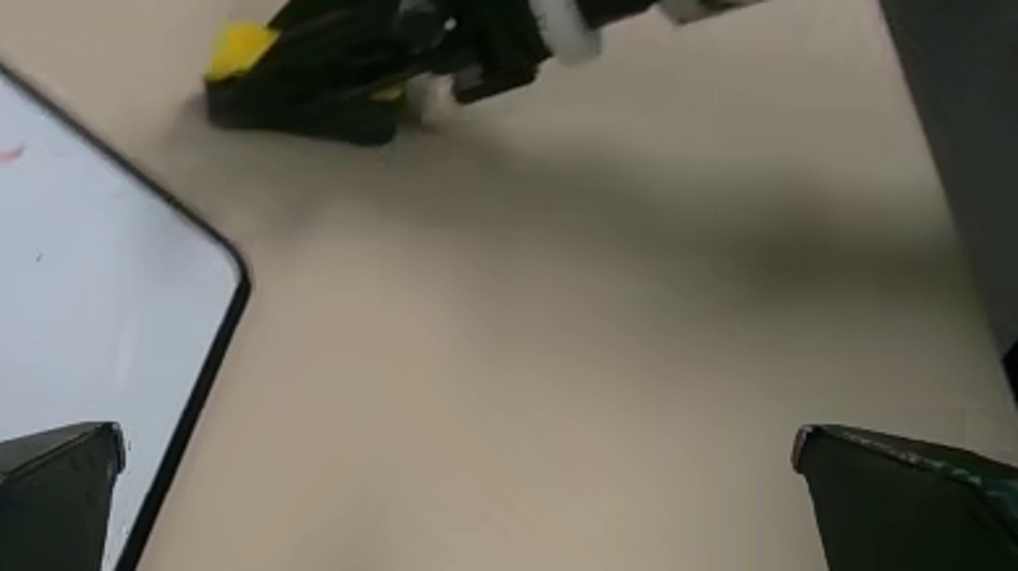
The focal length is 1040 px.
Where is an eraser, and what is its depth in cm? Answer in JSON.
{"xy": [236, 51], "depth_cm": 36.5}
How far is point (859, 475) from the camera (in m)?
0.093
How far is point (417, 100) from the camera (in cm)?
38.5
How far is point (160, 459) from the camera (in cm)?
25.1
